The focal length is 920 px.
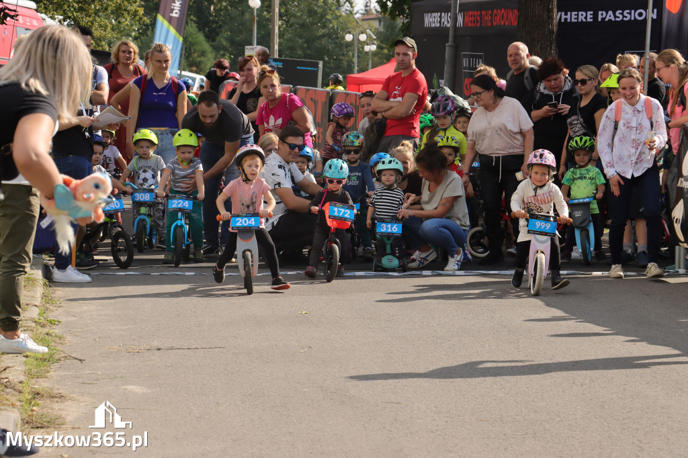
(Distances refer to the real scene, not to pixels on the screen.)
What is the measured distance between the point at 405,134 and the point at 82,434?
7.97 metres

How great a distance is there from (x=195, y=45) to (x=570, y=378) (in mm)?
70283

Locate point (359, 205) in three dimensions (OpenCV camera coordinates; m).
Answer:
(0.18, -0.29, 11.05)

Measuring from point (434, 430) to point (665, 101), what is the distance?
334 inches

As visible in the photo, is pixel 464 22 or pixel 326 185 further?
pixel 464 22

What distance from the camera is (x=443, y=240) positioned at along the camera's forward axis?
35.0ft

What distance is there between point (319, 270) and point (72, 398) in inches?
227

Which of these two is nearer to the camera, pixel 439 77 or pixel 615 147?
pixel 615 147

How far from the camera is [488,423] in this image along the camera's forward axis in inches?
194

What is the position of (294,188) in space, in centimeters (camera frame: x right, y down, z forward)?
(-60, -49, 1126)

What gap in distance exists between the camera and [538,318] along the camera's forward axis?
7.85 metres

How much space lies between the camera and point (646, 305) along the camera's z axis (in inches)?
331

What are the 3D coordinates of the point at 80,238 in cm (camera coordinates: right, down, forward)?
(-295, 10, 1034)

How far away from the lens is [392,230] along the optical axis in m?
10.6

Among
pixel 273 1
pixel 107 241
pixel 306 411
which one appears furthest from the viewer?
pixel 273 1

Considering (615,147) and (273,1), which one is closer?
(615,147)

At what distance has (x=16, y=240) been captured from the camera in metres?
5.54

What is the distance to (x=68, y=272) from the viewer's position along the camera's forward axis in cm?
950

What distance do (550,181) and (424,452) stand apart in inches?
220

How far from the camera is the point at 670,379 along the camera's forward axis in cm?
583

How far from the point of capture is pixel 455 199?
35.9 ft

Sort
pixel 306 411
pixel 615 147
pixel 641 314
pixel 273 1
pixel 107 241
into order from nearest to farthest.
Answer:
pixel 306 411, pixel 641 314, pixel 615 147, pixel 107 241, pixel 273 1

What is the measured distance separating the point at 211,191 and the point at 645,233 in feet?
16.9
